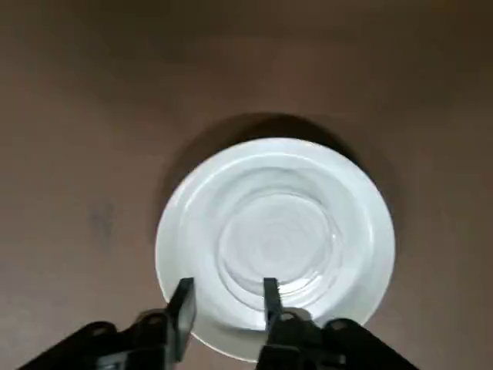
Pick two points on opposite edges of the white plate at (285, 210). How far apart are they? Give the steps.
Actual size ~ 18.3 cm
Edges: (160, 282), (385, 204)
Size in the image = sqrt((385 - 160)**2 + (282 - 204)**2) = 238 px
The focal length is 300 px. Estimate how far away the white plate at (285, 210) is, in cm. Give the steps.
Depth = focal length * actual size / size in the image = 300 * 18.3 / 238 = 23.1 cm
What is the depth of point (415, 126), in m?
0.233
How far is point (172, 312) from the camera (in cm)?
11.6
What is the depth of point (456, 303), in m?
0.263
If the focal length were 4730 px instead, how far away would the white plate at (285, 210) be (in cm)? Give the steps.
Depth = focal length * actual size / size in the image = 4730 * 18.3 / 238 = 363.7 cm
